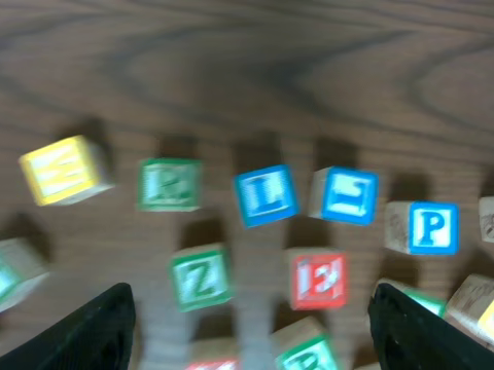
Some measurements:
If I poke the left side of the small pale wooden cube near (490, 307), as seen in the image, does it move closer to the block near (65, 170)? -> No
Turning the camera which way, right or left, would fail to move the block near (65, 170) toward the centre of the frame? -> Right
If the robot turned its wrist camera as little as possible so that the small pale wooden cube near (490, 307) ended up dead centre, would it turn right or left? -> Right
